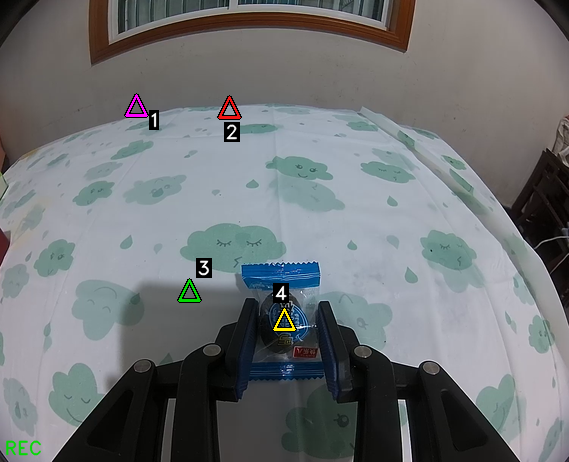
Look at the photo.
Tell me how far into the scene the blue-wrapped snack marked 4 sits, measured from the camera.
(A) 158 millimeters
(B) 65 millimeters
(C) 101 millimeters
(C) 101 millimeters
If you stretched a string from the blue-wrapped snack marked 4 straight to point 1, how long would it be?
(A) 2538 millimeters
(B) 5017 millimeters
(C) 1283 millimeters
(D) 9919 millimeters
(C) 1283 millimeters
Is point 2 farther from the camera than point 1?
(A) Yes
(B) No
(B) No
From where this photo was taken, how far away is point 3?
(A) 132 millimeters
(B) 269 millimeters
(A) 132 millimeters
